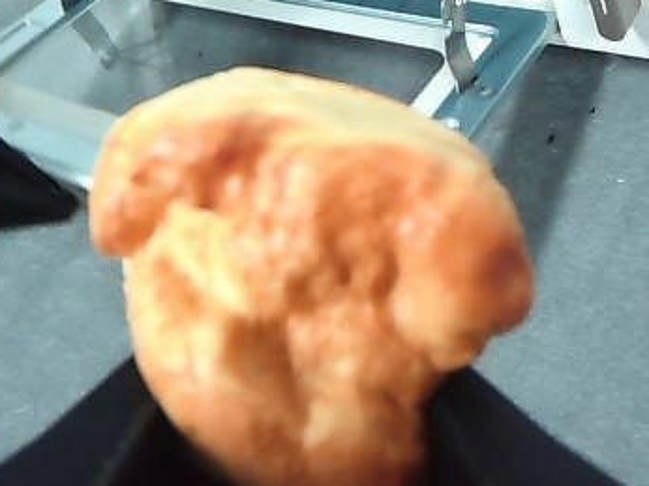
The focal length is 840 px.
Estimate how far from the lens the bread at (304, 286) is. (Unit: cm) The distance between the lens and the bread at (304, 286) is 8.4 cm.
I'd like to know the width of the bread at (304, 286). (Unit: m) A gripper closing on the bread at (304, 286) needs an opening of about 0.043 m.
